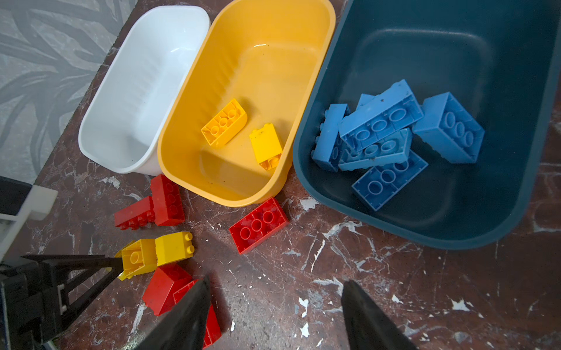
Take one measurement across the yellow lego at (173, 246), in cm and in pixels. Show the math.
Physical size ≈ 3.3 cm
Edge pixels: (170, 234), (177, 260)
Size in the image = √((177 − 170)² + (260 − 234)²) = 27 px
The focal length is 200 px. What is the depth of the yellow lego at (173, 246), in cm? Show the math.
Distance = focal length × physical size / size in the image = 200 × 3.3 / 27 = 24.4 cm
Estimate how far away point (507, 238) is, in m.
0.176
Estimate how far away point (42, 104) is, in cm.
44.3
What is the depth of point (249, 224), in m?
0.238
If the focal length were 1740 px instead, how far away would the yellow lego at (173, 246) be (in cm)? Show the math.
Distance = focal length × physical size / size in the image = 1740 × 3.3 / 27 = 212.7 cm
